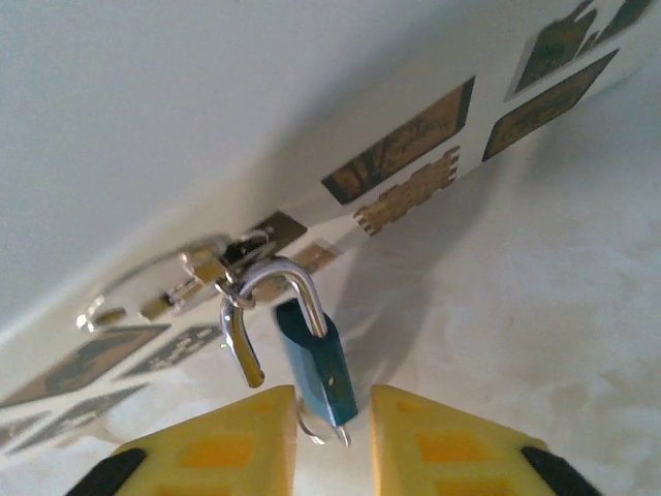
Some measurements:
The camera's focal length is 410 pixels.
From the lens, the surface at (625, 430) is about 100 millimetres away.
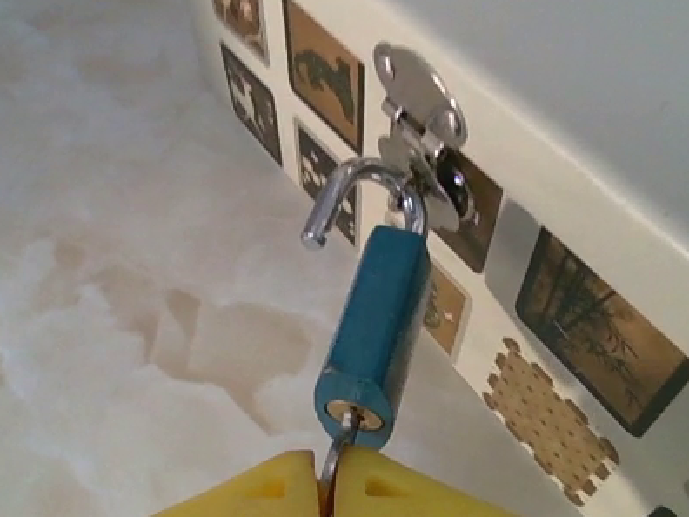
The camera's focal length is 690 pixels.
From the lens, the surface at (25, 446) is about 148 millimetres away.
